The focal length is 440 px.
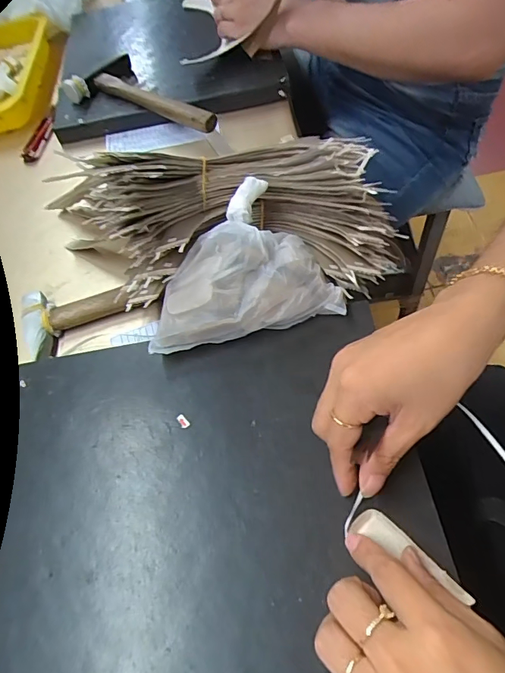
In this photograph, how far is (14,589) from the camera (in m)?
0.29

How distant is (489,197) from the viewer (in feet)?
4.29

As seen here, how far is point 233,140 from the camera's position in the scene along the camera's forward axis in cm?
52.7

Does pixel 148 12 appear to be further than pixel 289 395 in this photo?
Yes

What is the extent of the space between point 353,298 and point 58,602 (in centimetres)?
30.5

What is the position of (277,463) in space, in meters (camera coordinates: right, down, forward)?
(0.017, 0.090, 0.311)

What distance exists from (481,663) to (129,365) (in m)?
0.29

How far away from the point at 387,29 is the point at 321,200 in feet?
0.74

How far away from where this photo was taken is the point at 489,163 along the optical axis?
1.44 m

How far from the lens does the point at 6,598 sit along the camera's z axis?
0.29 m

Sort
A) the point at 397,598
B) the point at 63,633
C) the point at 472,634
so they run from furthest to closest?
the point at 63,633
the point at 397,598
the point at 472,634

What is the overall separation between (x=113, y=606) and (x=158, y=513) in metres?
0.06

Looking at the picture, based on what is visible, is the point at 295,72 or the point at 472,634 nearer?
the point at 472,634

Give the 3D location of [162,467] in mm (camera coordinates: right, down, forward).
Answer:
(-65, 96, 320)

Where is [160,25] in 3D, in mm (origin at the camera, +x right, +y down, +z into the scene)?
(-132, -445, 629)

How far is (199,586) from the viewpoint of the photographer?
27.8cm

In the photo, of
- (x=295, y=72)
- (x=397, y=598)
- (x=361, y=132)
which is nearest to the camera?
(x=397, y=598)

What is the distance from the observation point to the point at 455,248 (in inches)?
49.49

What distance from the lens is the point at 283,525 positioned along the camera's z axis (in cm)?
29.2

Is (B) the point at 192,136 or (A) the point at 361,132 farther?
(A) the point at 361,132

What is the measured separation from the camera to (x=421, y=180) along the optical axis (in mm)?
651

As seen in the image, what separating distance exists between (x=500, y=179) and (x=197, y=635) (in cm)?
146.2

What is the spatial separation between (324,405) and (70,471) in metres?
0.20
